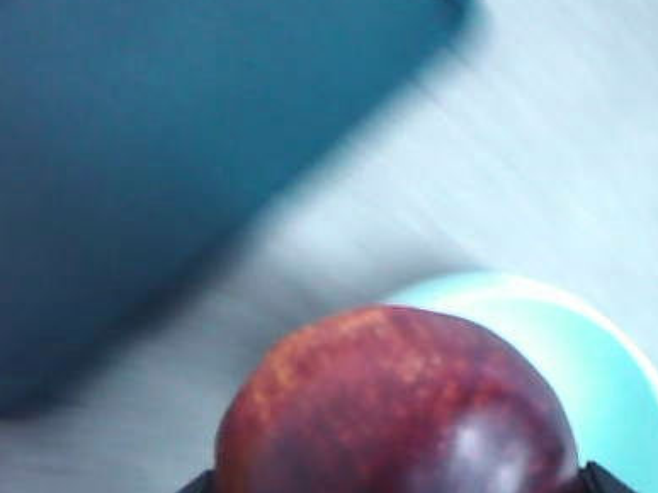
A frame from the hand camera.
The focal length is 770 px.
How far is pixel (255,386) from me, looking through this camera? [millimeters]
Pixel (255,386) sits about 111 mm away.
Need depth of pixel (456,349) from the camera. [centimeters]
It's roughly 10.4 cm from the lens.
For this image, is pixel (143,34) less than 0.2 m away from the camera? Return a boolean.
False
